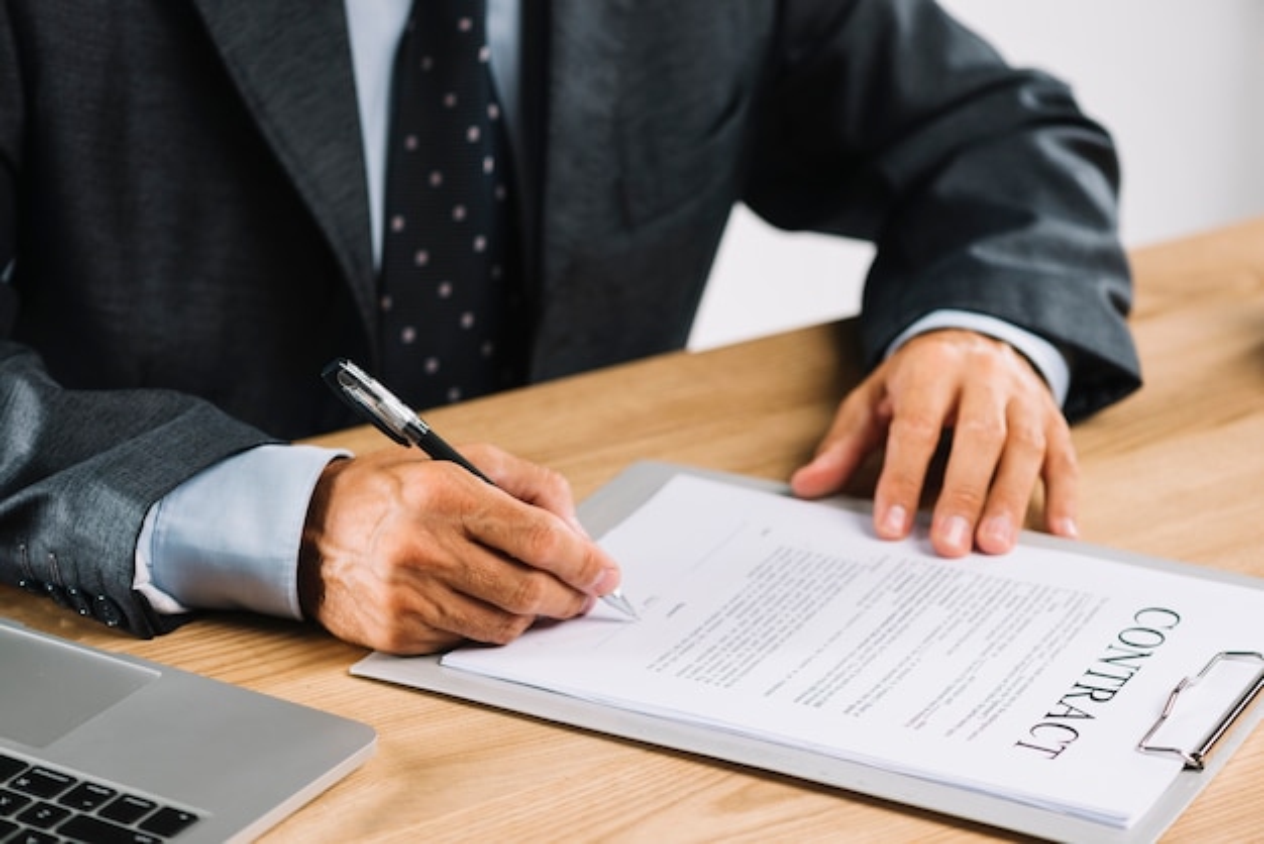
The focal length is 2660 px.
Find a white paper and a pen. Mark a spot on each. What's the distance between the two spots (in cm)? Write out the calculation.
White paper: pixel (891, 645), depth ≈ 88.3 cm
Pen: pixel (410, 431), depth ≈ 91.8 cm
Difference in the image plane ≈ 17.8 cm
Depth difference = 91.8 − 88.3 = 3.5 cm
Distance = √(difference in the image plane² + depth difference²) = √(17.8² + 3.5²) = 18.1 cm
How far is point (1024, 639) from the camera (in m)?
0.886
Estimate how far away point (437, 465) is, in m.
0.906
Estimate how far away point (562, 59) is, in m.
1.218
